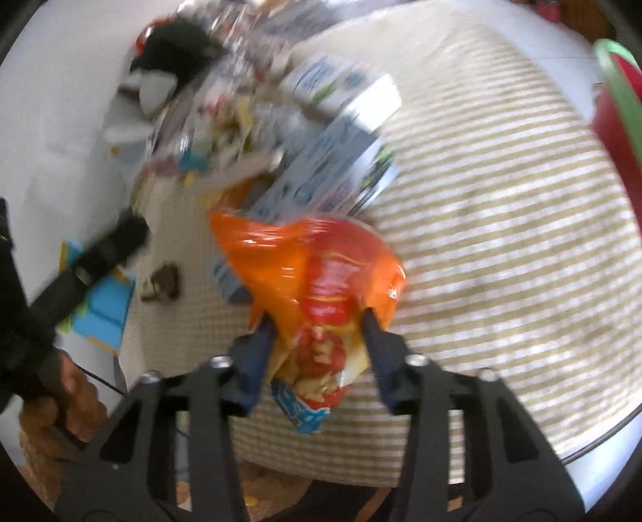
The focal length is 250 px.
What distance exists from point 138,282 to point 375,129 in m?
0.435

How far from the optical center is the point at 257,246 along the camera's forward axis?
104mm

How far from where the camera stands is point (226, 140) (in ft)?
0.615

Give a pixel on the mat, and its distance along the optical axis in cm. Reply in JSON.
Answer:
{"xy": [501, 241], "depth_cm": 12.0}

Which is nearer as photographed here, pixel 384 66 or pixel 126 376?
pixel 384 66

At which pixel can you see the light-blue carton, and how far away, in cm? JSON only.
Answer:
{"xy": [321, 180], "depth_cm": 14.2}

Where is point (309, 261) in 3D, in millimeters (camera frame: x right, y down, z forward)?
(-4, 4, 106)

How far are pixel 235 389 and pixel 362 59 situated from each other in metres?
0.301

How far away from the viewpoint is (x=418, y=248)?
0.484ft

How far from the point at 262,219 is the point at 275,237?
0.056 metres

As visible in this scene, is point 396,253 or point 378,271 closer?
point 378,271

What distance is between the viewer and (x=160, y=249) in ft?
1.070

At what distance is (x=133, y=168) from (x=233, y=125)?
1.835 feet

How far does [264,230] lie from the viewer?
106 mm

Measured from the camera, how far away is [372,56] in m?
0.203

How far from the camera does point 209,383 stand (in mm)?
64

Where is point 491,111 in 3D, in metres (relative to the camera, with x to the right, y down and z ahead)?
(0.133, -0.108, 0.132)

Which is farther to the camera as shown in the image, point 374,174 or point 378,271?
point 374,174

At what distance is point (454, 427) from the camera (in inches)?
4.32
